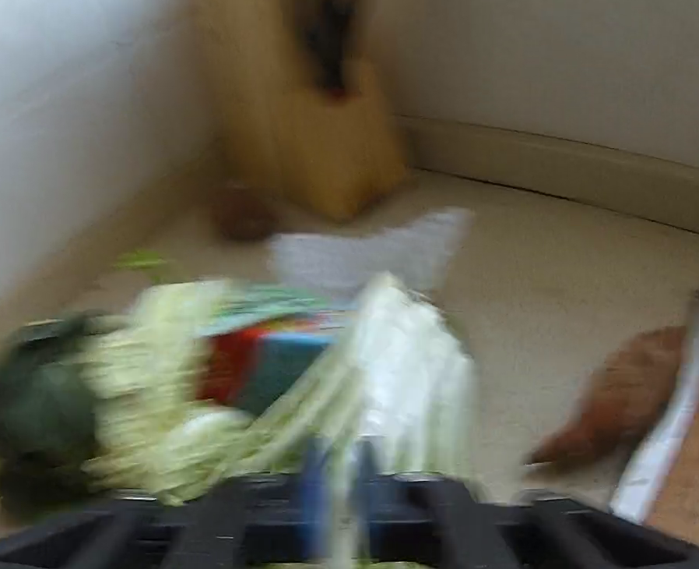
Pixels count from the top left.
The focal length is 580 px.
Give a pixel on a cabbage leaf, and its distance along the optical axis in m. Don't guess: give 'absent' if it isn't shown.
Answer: column 406, row 358, 0.170m
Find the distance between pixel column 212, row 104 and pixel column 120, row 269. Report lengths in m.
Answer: Best guess: 0.182m.
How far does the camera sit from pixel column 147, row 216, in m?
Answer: That's 0.495m.
